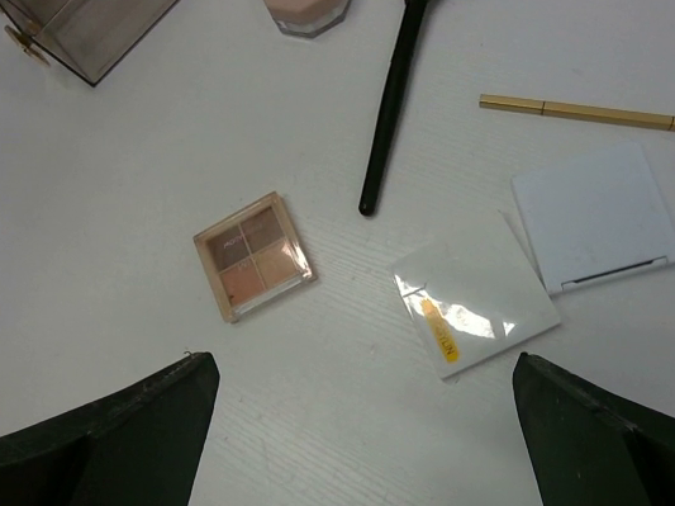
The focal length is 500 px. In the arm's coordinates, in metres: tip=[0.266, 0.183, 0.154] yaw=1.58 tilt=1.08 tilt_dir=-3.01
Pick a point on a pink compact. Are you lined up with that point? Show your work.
Pink compact: at (303, 13)
Spot straight below the gripper: (426, 381)
Offset right in the picture ≈ -0.074 m
Offset up in the picture ≈ 0.250 m
Picture right, in the arm's axes = (cos(yaw), sin(yaw)) = (cos(1.58), sin(1.58)) = (-0.009, 1.000)
Picture up, in the arm's axes = (-sin(yaw), cos(yaw)) = (-1.000, -0.009)
Move = offset right × picture right + offset up × picture up = -0.074 × (-0.009, 1.000) + 0.250 × (-1.000, -0.009) = (-0.249, -0.076) m
New position = tip + move = (0.266, 0.183) + (-0.249, -0.076) = (0.017, 0.107) m
Length of the move = √((-0.249)² + (-0.076)²) = 0.260 m
Lined up (within 0.02 m)? 0.260 ≥ 0.02, so no
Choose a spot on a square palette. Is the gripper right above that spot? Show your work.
Square palette: at (252, 254)
Spot straight below the gripper: (426, 381)
Offset right in the picture ≈ -0.113 m
Offset up in the picture ≈ 0.085 m
Picture right, in the arm's axes = (cos(yaw), sin(yaw)) = (cos(1.58), sin(1.58)) = (-0.009, 1.000)
Picture up, in the arm's axes = (-sin(yaw), cos(yaw)) = (-1.000, -0.009)
Move = offset right × picture right + offset up × picture up = -0.113 × (-0.009, 1.000) + 0.085 × (-1.000, -0.009) = (-0.084, -0.114) m
New position = tip + move = (0.266, 0.183) + (-0.084, -0.114) = (0.182, 0.069) m
Length of the move = √((-0.084)² + (-0.114)²) = 0.142 m
Lined up (within 0.02 m)? 0.142 ≥ 0.02, so no
